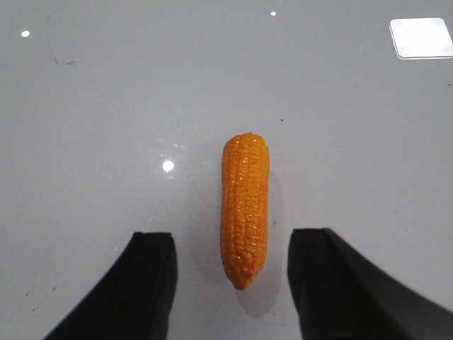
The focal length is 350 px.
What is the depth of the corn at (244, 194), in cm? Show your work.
True size ~ 12.7 cm
Opposite edges: (243, 288), (246, 133)
Size in the image = sqrt((246 - 243)**2 + (288 - 133)**2) = 155 px
Distance from the camera = focal length * true size / size in the image = 350 * 12.7 / 155 = 28.7 cm
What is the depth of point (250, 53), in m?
0.429
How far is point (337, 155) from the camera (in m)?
0.346
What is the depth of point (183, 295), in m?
0.290
